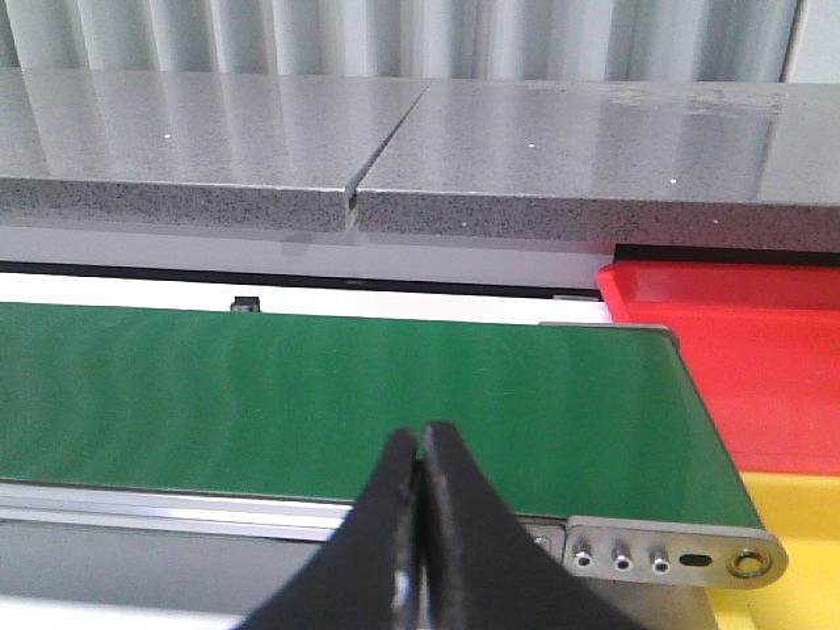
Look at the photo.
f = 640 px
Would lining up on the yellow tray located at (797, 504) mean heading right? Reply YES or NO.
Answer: YES.
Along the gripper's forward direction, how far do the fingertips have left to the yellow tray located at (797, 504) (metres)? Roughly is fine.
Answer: Around 0.17 metres.
